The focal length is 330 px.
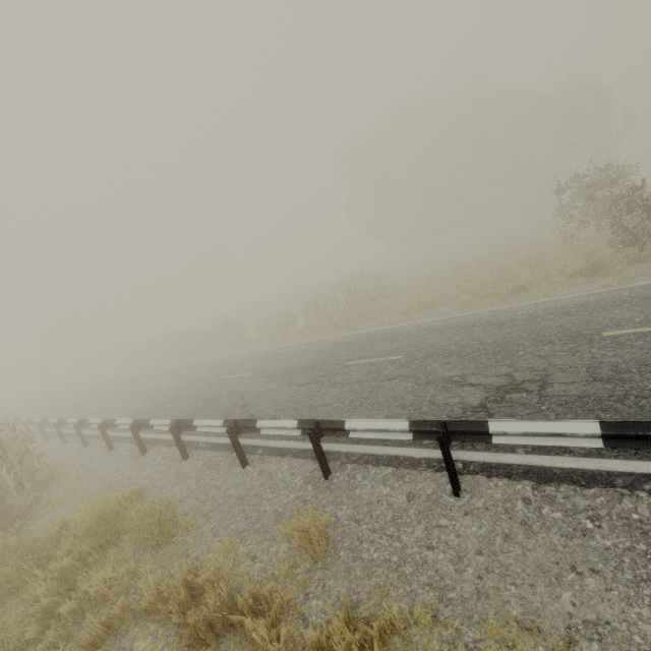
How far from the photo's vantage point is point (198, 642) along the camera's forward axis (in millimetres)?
3283

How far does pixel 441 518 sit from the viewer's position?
3.86 m

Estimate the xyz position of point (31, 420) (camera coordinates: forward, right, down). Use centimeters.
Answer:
(1441, -1303, 421)

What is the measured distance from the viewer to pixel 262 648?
9.87 feet

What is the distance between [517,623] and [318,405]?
5163 millimetres

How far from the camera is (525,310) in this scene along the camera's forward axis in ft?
30.0

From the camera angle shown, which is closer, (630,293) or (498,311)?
(630,293)

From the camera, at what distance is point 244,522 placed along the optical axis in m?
4.90

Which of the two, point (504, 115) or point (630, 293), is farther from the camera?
point (504, 115)

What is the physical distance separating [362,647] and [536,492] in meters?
2.46

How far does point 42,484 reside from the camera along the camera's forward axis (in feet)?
27.3

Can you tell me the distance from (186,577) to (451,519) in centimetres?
328

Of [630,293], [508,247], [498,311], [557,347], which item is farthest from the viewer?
[508,247]

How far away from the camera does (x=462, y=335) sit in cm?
873

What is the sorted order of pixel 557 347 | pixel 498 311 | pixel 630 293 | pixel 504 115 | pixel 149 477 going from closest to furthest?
1. pixel 557 347
2. pixel 149 477
3. pixel 630 293
4. pixel 498 311
5. pixel 504 115

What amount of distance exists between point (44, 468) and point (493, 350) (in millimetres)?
11964

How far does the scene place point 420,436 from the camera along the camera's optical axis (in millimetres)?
4395

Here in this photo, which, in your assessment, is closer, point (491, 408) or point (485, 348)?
point (491, 408)
